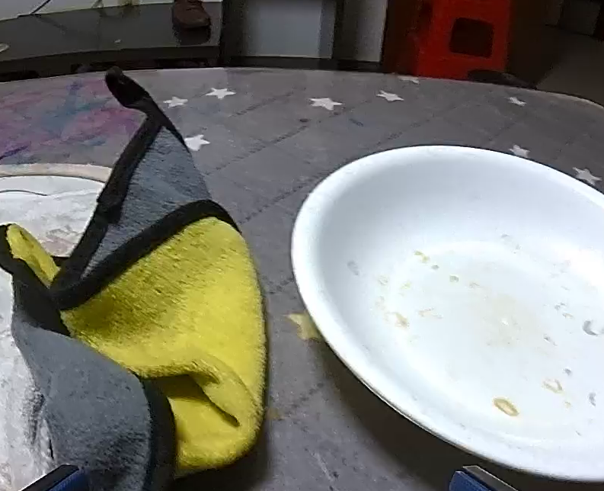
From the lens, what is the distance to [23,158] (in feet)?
1.27

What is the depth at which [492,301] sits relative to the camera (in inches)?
11.43

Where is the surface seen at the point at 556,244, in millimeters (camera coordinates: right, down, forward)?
(157, -5, 328)

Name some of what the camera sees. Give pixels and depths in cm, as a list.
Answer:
- yellow-and-grey cloth (151, 323): 23.5 cm

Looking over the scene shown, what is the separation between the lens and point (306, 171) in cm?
38.8

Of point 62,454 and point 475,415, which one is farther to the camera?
point 475,415

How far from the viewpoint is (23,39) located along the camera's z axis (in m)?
1.81

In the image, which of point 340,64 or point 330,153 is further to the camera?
point 340,64

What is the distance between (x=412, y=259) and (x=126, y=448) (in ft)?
0.64

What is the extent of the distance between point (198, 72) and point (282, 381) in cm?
37.8

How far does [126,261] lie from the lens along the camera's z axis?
23.0cm

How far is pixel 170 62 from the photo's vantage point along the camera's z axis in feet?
5.85

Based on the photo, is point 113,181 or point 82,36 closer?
point 113,181

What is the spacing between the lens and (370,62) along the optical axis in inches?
89.44

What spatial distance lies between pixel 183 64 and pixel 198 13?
20.6 cm

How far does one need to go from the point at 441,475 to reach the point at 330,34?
201.8 centimetres

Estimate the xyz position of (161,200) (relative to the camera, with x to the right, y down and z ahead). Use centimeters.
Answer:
(-6.7, -2.2, 26.6)

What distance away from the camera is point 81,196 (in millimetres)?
351
